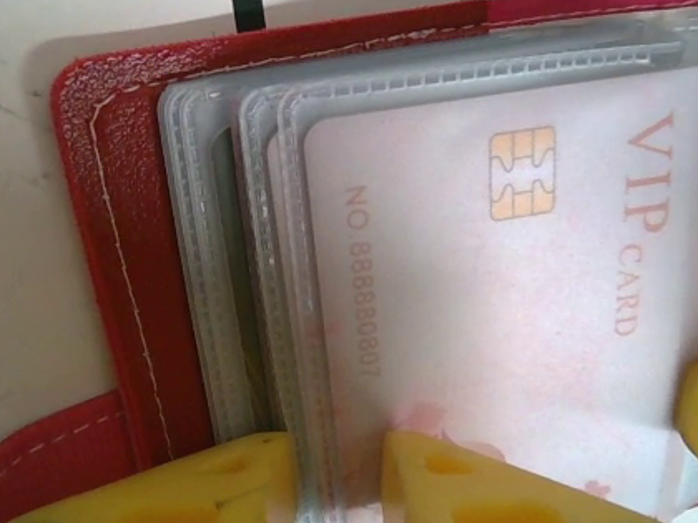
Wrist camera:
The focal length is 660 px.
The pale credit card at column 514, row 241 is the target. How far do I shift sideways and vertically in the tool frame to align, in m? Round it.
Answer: 0.03 m to the right; 0.03 m up.
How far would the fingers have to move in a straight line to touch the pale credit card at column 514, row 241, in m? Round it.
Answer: 0.04 m.
